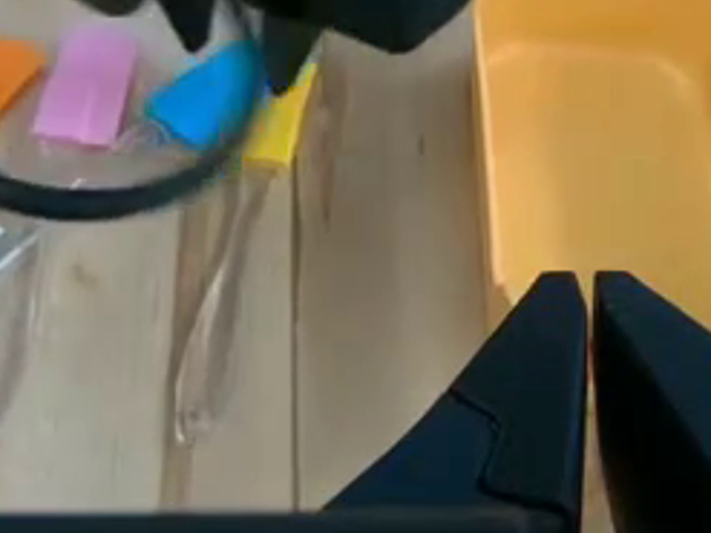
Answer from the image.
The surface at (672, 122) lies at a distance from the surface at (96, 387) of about 27.3 cm.
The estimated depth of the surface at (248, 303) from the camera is 37.6 cm.
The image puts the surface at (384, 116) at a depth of 42.1 cm.
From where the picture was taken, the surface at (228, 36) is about 42.3 cm away.
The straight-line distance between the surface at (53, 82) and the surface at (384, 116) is 13.7 cm.
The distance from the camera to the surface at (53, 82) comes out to 40.7 cm.
